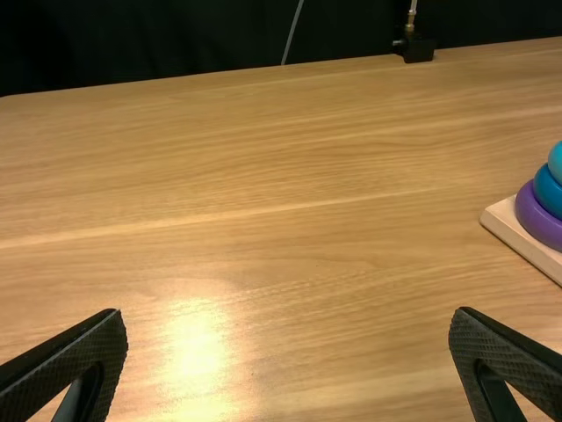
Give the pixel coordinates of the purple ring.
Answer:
(537, 222)

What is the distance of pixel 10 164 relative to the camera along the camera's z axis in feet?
1.306

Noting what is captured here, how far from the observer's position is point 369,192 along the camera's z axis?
323 millimetres

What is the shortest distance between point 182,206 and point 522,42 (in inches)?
25.34

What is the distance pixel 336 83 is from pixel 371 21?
168 mm

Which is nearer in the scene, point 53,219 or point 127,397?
point 127,397

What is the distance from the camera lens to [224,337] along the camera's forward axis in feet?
0.739

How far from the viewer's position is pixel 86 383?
0.067 m

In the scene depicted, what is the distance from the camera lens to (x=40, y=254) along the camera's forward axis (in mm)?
290

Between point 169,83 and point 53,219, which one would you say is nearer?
point 53,219

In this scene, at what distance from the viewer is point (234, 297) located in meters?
0.247

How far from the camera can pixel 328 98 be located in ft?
1.556

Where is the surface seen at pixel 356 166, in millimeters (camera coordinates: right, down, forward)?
(75, -44, 354)

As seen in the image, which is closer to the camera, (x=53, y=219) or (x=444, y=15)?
(x=53, y=219)

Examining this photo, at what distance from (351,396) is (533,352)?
154mm

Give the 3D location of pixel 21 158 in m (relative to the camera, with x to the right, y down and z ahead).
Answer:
(-0.315, -0.061, 0.408)

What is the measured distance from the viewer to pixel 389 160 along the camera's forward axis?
0.358m

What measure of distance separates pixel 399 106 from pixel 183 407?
0.407 m
